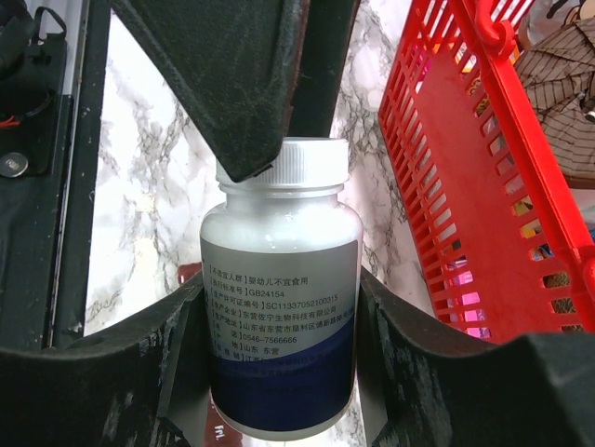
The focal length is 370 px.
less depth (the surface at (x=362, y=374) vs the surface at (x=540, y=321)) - The surface at (x=362, y=374).
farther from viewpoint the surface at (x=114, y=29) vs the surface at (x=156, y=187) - The surface at (x=114, y=29).
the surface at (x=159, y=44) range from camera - 7.2 cm.
